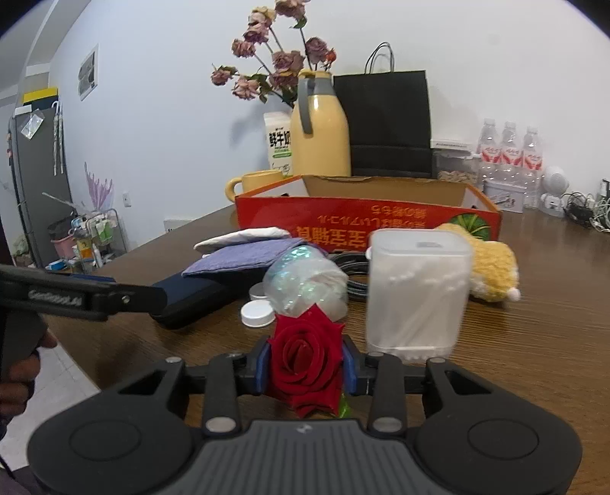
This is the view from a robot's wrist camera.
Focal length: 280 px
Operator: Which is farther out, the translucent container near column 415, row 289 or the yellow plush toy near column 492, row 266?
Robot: The yellow plush toy.
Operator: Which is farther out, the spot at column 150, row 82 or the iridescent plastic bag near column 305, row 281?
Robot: The spot at column 150, row 82.
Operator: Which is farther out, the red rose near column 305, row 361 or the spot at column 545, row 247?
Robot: The spot at column 545, row 247.
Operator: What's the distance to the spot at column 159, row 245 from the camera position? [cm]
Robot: Approximately 45.8 cm.
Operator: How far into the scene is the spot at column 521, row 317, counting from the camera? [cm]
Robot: Approximately 20.4 cm.
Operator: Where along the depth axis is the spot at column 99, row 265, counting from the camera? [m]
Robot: Approximately 1.506 m.
